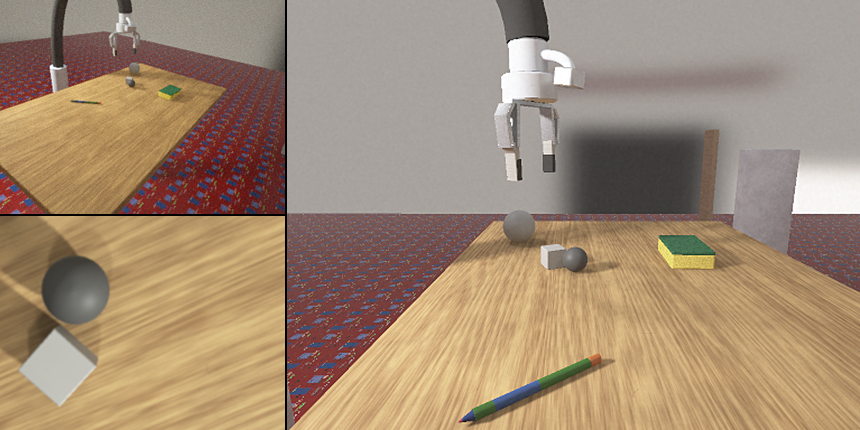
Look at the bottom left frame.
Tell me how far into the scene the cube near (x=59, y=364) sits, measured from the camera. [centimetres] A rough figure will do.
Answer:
24 centimetres
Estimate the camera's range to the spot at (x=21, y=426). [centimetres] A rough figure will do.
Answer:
28 centimetres
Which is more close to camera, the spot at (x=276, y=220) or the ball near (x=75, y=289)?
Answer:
The ball near (x=75, y=289)
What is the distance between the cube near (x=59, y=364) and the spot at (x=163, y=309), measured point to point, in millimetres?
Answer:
76 millimetres
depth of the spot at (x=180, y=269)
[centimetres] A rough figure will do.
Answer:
27 centimetres
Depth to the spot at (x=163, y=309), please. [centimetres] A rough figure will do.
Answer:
28 centimetres
